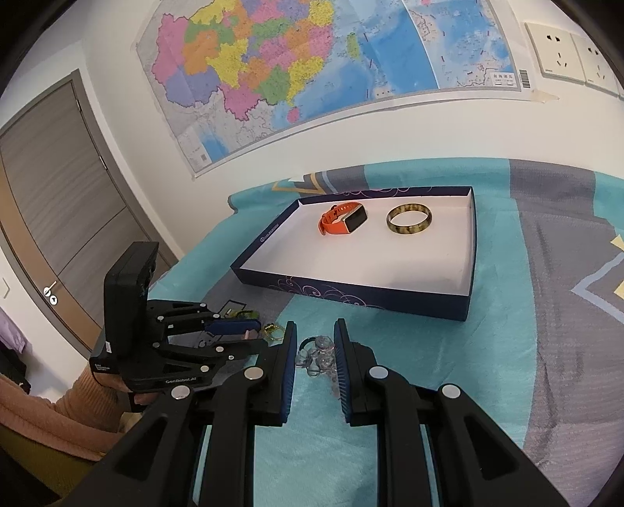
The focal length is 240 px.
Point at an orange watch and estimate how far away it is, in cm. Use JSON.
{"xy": [343, 218], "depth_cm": 31.3}
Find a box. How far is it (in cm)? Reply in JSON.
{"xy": [423, 273], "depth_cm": 22.1}
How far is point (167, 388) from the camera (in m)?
0.149
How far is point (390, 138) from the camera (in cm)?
34.3
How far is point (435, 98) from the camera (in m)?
0.254
